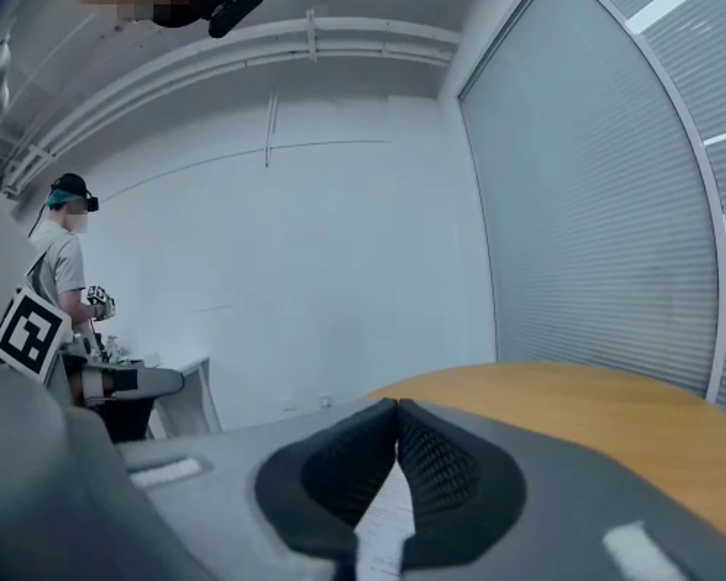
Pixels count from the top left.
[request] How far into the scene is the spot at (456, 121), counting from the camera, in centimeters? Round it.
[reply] 128 cm.
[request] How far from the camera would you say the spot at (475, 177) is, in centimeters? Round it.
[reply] 120 cm.
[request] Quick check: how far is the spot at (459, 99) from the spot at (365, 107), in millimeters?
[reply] 738 mm.
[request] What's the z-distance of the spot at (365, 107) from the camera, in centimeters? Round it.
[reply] 149 cm.
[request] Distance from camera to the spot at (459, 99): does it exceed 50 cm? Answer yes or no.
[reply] Yes.
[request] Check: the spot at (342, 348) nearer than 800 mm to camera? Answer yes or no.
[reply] No.
